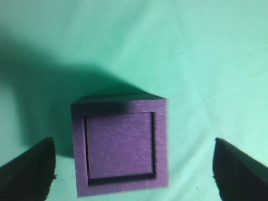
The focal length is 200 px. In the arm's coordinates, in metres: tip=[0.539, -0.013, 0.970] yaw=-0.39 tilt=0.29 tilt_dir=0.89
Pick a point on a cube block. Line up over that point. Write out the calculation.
Cube block: at (119, 144)
Spot straight below the gripper: (125, 112)
Error right in the image: about -0.006 m
Error up in the image: about -0.030 m
Image right, in the arm's axes = (cos(yaw), sin(yaw)) = (cos(-0.39), sin(-0.39)) = (0.925, -0.380)
Image up, in the arm's axes = (-sin(yaw), cos(yaw)) = (0.380, 0.925)
Move = error right * image right + error up * image up = -0.006 * (0.925, -0.380) + (-0.030) * (0.380, 0.925) = (-0.017, -0.025) m
Target = tip + move = (0.539, -0.013) + (-0.017, -0.025) = (0.522, -0.038) m
Length of the move = sqrt((-0.017)^2 + (-0.025)^2) = 0.030 m
Lined up before the move (within 0.02 m)? 0.030 >= 0.02, so no
